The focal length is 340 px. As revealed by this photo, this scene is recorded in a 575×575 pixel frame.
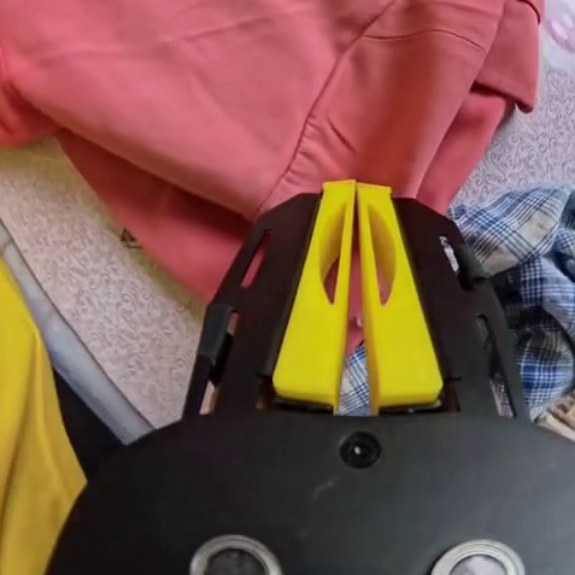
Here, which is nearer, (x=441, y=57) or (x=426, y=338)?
(x=426, y=338)

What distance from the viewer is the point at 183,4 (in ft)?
0.392

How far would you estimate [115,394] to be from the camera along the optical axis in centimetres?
20.3

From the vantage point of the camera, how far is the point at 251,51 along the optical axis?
0.127 m

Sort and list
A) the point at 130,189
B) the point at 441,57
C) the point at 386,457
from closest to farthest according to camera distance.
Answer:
the point at 386,457
the point at 441,57
the point at 130,189

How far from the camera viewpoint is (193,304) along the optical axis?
182mm

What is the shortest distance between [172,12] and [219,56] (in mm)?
35

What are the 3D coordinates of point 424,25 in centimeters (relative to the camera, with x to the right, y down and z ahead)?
(5.9, -11.5, 11.1)

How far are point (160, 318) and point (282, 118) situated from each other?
0.407ft

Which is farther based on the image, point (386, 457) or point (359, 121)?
point (359, 121)

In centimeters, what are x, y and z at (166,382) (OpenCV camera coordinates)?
(-7.0, 5.7, 19.5)

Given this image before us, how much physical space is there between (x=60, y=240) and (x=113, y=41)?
0.388 ft

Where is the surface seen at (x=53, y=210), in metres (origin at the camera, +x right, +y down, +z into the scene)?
(-0.145, -0.036, 0.181)

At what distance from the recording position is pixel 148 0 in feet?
0.388

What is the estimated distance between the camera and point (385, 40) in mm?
123

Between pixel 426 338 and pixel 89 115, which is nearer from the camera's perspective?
pixel 426 338

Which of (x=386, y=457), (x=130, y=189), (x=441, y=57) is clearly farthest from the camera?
(x=130, y=189)

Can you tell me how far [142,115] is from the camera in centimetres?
12.8

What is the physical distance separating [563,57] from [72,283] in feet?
1.110

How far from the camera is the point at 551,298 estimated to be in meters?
0.122

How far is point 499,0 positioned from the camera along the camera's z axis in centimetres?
10.0

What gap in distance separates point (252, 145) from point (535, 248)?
13.6cm
